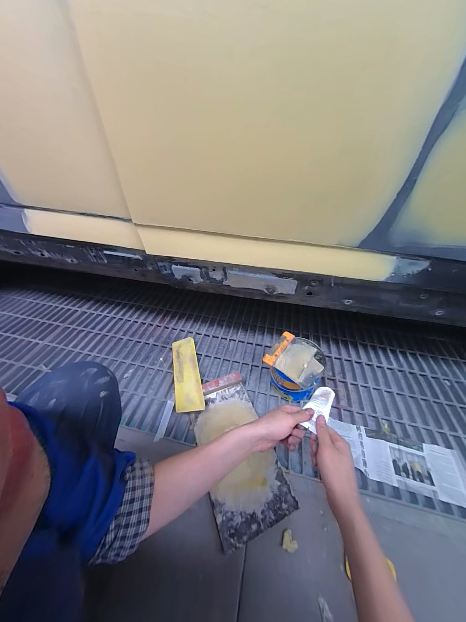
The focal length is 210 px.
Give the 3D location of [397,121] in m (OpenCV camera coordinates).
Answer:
(0.249, -0.287, 0.313)

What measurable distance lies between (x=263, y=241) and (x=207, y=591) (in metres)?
0.752

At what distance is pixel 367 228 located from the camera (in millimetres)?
411

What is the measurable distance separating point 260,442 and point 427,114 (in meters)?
0.579

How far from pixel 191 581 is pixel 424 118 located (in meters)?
0.943

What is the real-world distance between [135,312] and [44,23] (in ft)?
2.985

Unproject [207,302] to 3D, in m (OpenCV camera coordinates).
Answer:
(-0.137, -0.045, 1.098)

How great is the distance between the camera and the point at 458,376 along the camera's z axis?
2.680 feet

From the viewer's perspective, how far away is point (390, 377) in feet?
2.679

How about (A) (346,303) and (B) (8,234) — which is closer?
(A) (346,303)

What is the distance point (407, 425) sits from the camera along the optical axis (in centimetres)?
67.6

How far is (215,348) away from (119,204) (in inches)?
25.23

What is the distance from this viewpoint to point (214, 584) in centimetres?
44.0

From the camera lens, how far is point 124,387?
769 millimetres

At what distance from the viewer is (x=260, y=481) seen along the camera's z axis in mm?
546

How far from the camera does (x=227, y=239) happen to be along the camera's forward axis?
1.599 ft

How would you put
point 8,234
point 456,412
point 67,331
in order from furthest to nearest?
point 67,331
point 456,412
point 8,234

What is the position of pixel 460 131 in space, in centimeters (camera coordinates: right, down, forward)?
(33.5, -26.4, 30.3)

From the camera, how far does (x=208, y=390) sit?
70.8 cm

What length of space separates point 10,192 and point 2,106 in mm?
204

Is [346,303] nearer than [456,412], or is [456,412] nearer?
[346,303]

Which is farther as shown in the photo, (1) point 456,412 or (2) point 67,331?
(2) point 67,331

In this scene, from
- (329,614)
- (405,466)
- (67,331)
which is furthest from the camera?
(67,331)
